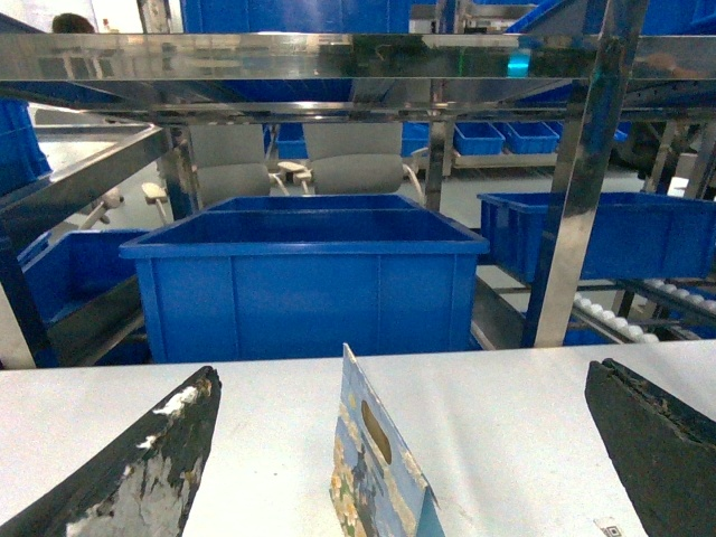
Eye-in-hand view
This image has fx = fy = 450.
Tell me how far into the scene the spot at pixel [25, 360] sits, measured from the camera. Give it in cm. Answer in JSON.
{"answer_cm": 55.6}

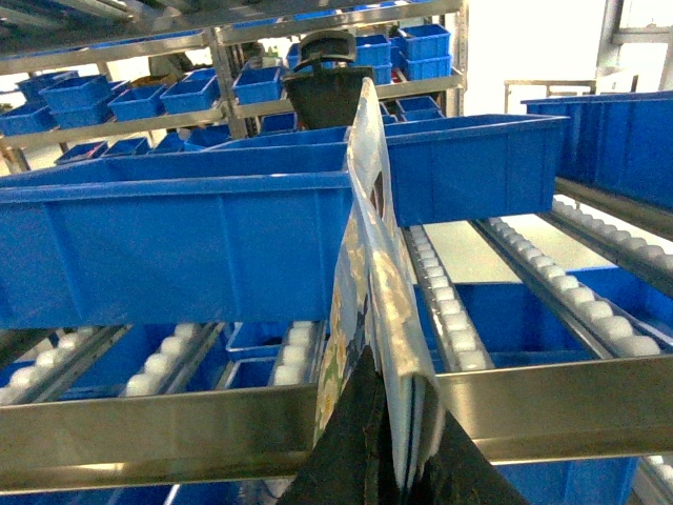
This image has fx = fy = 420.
Tell me how far into the scene the spot at pixel [656, 182] sits, measured from the camera. Give it in cm. Answer in JSON.
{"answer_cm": 69.3}

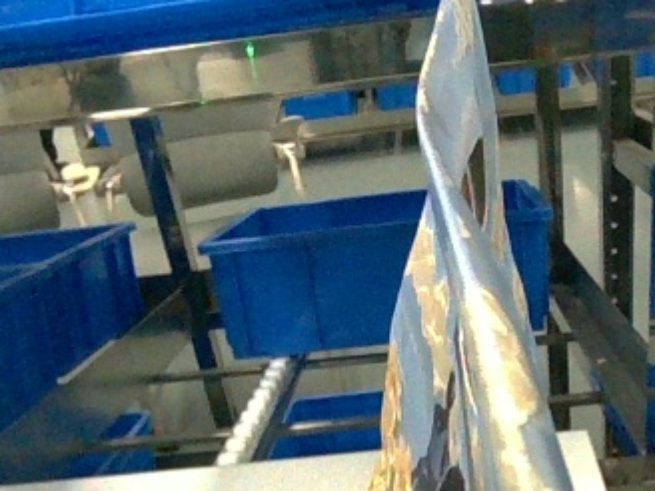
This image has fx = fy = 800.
Tell me how far into the scene the spot at pixel [46, 20] sits, measured from the camera. Give it in cm. Answer in JSON.
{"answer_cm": 55.0}

